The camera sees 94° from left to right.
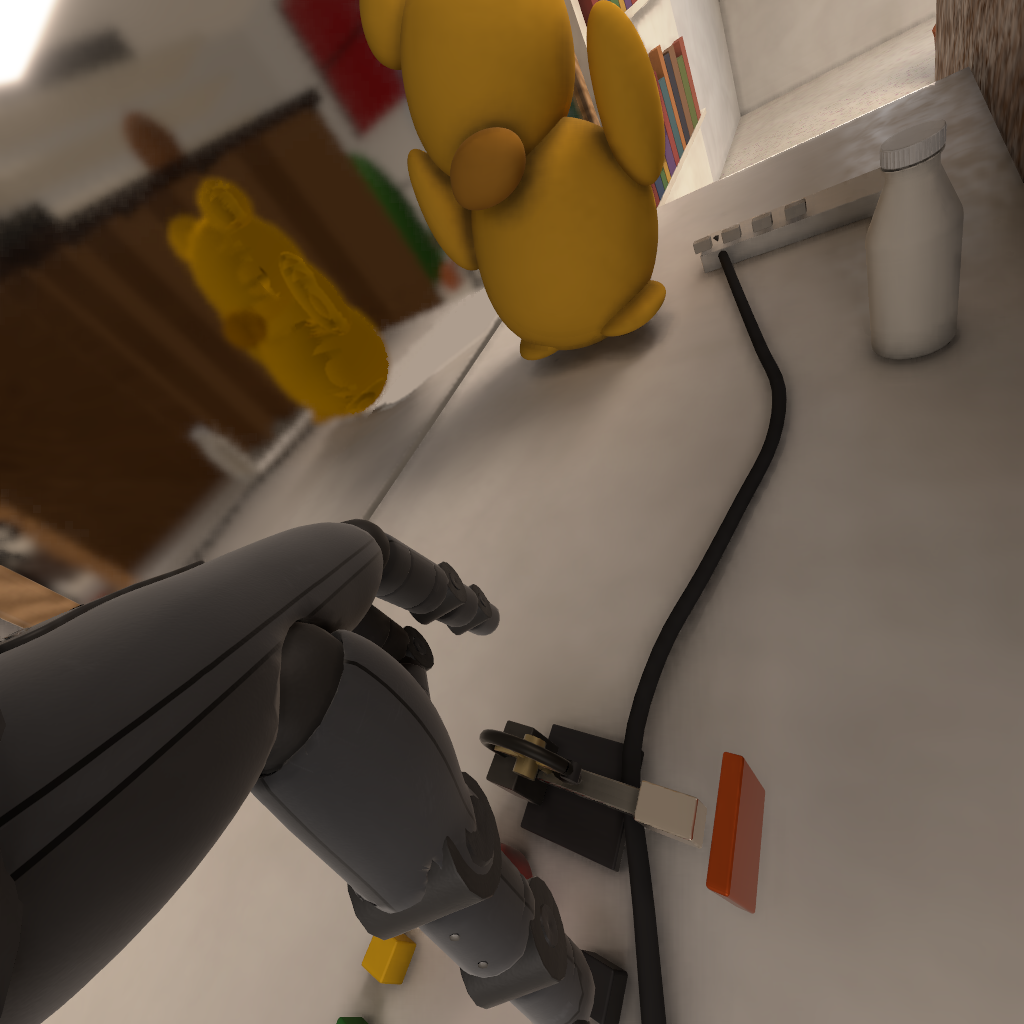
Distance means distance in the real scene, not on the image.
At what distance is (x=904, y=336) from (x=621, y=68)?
48.5 cm

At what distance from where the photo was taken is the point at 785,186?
98.6cm

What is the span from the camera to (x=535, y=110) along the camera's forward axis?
657mm

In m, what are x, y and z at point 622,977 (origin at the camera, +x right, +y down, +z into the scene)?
(0.075, 0.316, 0.320)

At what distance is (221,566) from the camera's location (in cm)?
8.3

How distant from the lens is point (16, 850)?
0.042m

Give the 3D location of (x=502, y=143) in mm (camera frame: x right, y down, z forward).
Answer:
(-13, -501, 641)

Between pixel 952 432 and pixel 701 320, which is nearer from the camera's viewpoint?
pixel 952 432

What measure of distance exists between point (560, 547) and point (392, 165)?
1.015m

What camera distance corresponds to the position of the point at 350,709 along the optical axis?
0.077 meters

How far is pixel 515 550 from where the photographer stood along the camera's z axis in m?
0.678

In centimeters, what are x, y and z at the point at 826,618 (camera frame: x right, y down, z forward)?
(27.3, 9.3, 41.0)

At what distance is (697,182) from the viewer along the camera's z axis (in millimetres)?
2851

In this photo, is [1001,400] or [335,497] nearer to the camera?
[1001,400]

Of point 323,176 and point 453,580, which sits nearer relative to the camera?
point 453,580

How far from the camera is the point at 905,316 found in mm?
508

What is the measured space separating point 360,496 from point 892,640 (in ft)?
2.873

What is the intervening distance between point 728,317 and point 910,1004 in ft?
2.635

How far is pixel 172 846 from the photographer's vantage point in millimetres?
53

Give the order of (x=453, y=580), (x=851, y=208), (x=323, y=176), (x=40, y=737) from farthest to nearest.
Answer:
(x=323, y=176), (x=851, y=208), (x=453, y=580), (x=40, y=737)

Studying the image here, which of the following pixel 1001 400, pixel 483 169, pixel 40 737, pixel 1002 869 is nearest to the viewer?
pixel 40 737

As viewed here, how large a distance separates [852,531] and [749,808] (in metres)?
0.292

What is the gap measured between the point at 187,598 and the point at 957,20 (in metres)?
1.722
